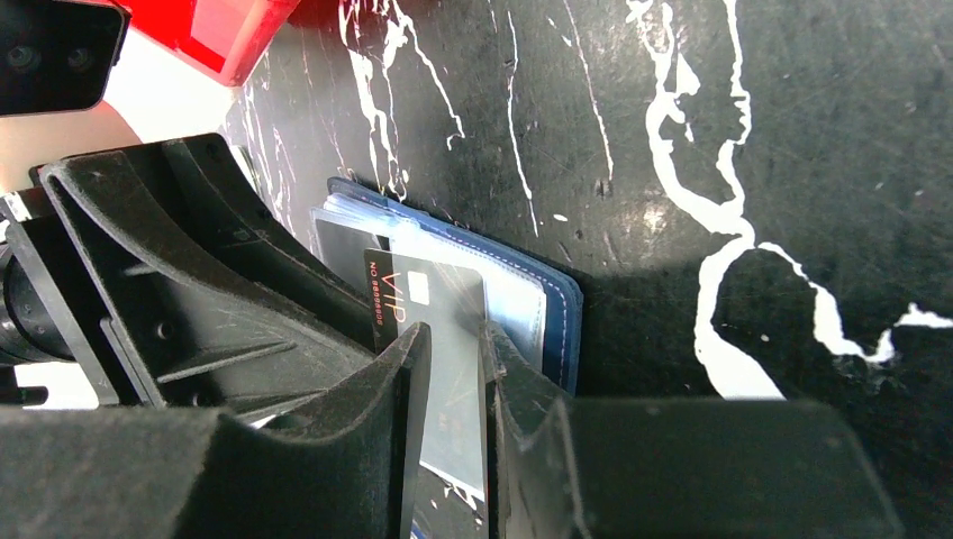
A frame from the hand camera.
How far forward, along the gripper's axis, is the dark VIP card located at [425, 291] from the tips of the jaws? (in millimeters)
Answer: 19 mm
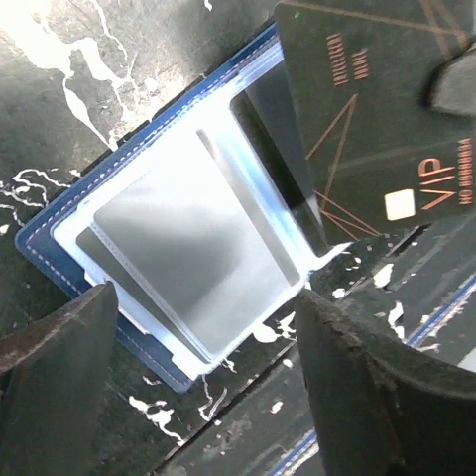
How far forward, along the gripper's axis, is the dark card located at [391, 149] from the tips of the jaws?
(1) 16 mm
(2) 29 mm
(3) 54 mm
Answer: 2
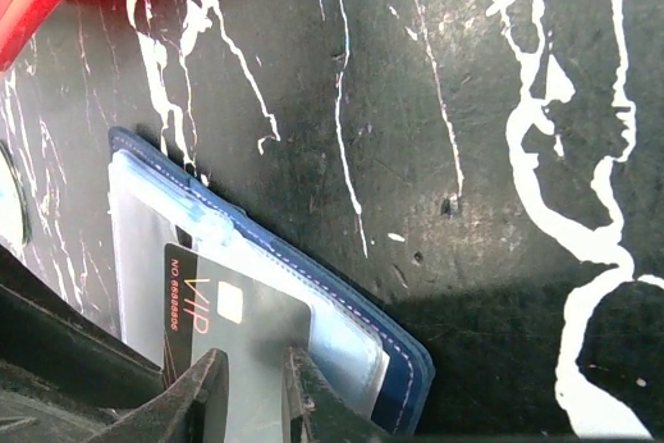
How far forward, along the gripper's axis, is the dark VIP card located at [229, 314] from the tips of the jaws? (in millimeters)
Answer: 21 mm
